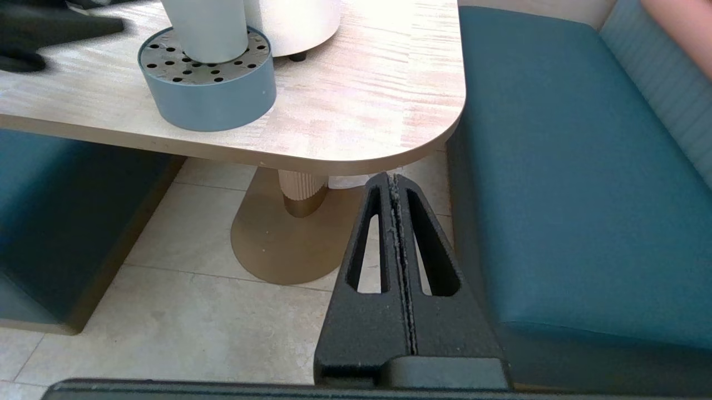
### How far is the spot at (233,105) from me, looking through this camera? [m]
The camera is 0.323 m from the spot at (233,105).

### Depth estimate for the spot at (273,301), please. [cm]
Depth: 97.5 cm.

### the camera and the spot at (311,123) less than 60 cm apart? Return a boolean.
true

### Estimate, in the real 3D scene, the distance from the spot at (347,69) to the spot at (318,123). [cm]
approx 10.5 cm

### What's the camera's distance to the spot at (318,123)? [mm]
Somewhere near 352 mm.

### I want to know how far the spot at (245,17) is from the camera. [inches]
Its depth is about 13.0 in.

